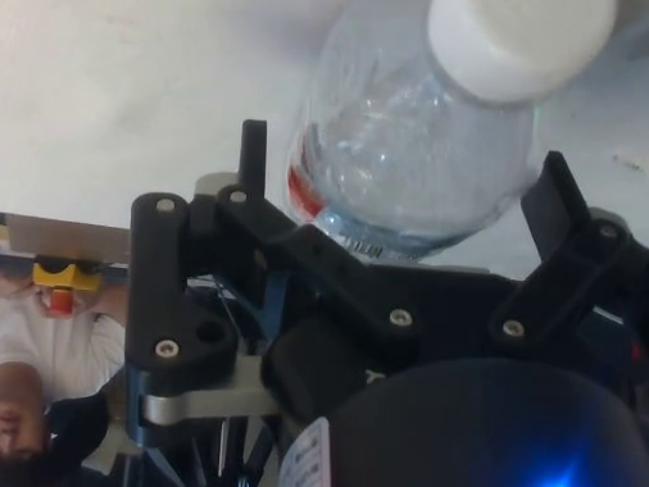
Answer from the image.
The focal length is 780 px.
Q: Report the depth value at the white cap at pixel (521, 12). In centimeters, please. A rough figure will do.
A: Roughly 14 cm
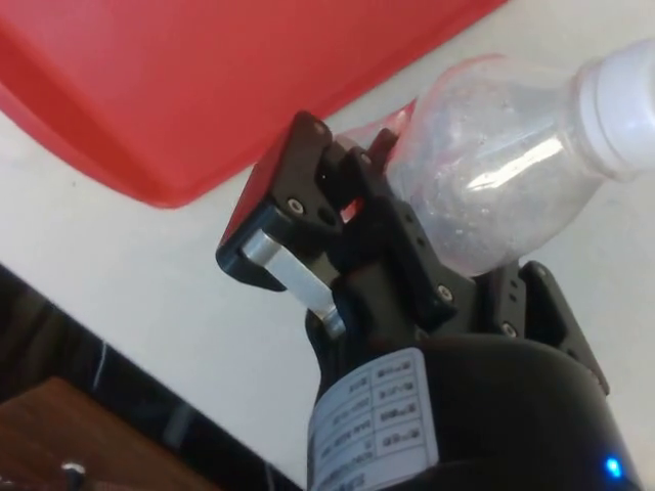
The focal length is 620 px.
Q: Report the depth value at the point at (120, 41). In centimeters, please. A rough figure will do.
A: Roughly 44 cm
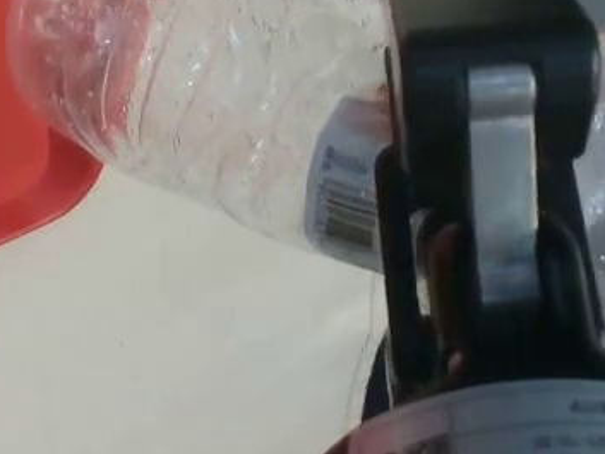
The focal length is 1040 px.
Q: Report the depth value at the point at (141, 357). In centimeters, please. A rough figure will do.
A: Roughly 56 cm
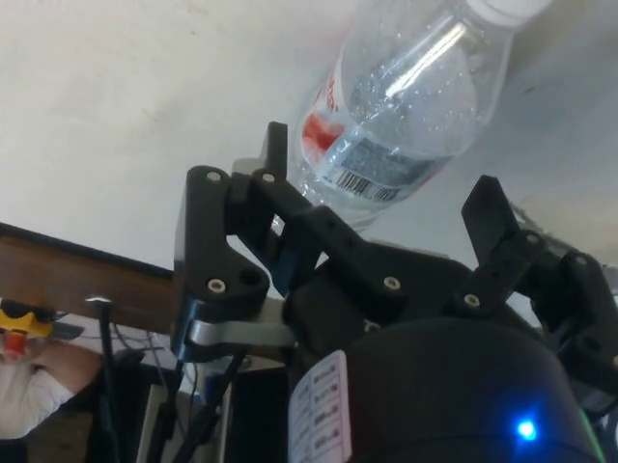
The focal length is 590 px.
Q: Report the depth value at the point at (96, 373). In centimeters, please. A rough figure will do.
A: Roughly 175 cm
